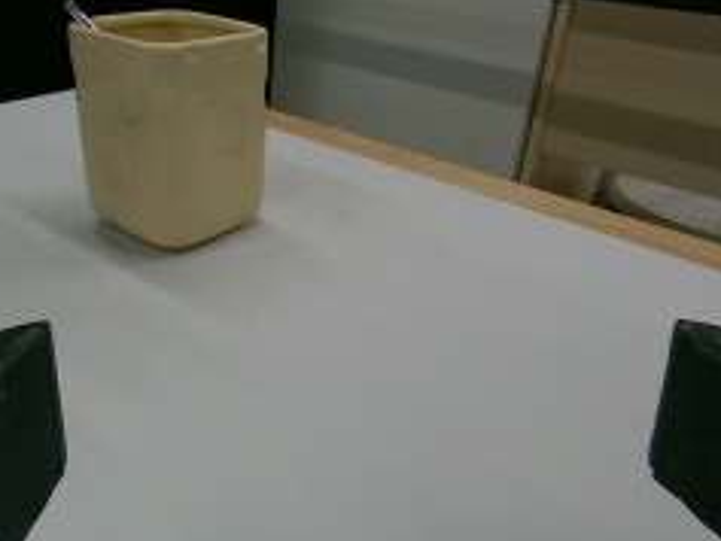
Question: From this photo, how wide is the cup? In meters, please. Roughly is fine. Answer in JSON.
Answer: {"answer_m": 0.10}

